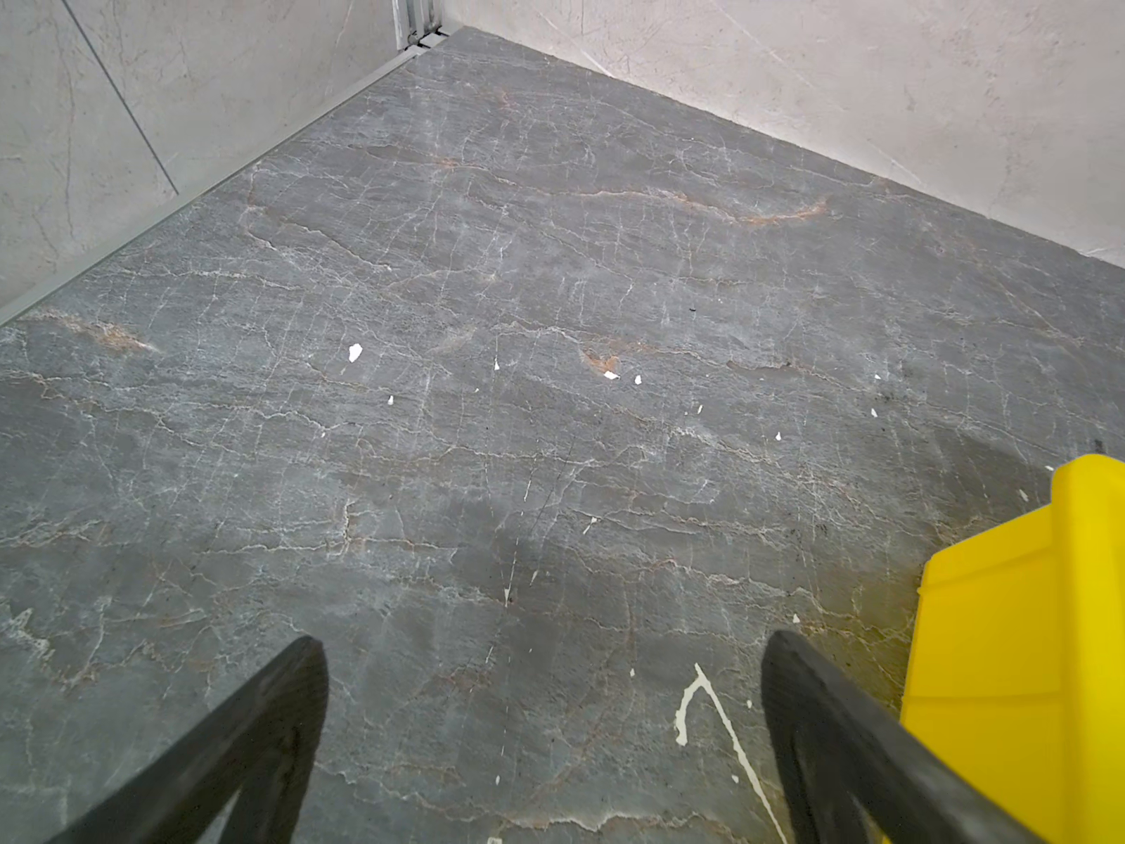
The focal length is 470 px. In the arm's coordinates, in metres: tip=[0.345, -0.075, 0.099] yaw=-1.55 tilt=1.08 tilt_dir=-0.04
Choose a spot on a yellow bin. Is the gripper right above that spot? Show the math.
Yellow bin: at (1064, 663)
Going straight down, the gripper lands at: (514, 714)
Gap right in the image ≈ 0.136 m
Gap up in the image ≈ 0.005 m
Image right, in the arm's axes = (cos(yaw), sin(yaw)) = (cos(-1.55), sin(-1.55)) = (0.021, -1.000)
Image up, in the arm's axes = (-sin(yaw), cos(yaw)) = (1.000, 0.021)
Move = gap right · image right + gap up · image up = 0.136 · (0.021, -1.000) + 0.005 · (1.000, 0.021) = (0.008, -0.136) m
Goal = tip + move = (0.345, -0.075) + (0.008, -0.136) = (0.353, -0.211) m
Distance to move = √(0.008² + (-0.136)²) = 0.136 m
Lined up (within 0.02 m)? 0.136 ≥ 0.02, so no
